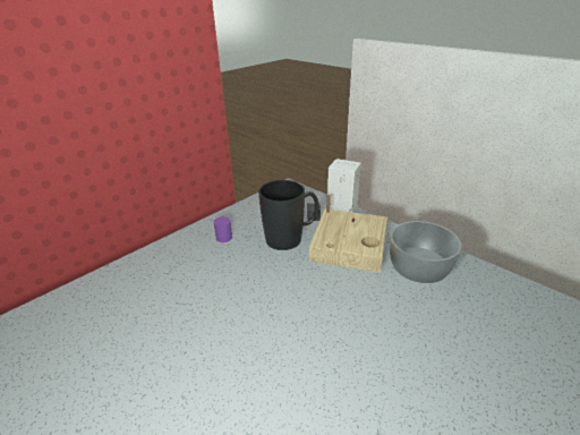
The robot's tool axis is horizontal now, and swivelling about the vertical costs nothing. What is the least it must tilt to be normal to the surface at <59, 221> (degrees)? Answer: 0
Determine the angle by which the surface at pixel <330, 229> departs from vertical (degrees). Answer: 90
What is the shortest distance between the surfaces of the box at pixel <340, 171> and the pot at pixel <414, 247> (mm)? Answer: 130
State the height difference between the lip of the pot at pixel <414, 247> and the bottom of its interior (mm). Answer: 58
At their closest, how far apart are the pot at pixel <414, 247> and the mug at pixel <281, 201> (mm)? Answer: 168
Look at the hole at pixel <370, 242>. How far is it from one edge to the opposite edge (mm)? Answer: 38
